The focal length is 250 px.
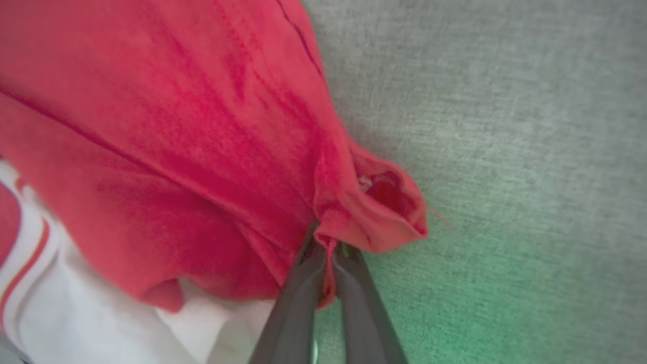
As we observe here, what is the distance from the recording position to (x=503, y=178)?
7.7 centimetres

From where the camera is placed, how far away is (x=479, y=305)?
0.085m

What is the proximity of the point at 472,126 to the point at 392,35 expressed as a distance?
0.038 metres

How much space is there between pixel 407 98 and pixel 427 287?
6.7 centimetres

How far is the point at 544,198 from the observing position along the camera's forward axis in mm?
75

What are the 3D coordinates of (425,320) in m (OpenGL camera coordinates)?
(0.039, -0.053, -0.092)

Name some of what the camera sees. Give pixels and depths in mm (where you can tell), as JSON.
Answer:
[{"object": "grey cushion", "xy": [505, 101], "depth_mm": 74}, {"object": "garment", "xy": [177, 127]}]

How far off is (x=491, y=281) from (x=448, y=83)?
67mm

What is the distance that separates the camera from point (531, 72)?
0.232ft

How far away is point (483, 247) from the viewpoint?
3.22 inches

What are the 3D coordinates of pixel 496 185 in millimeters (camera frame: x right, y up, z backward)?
(55, -2, -78)

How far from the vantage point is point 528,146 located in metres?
0.074

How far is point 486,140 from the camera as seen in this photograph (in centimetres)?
7.7

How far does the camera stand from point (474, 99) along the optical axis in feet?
0.249
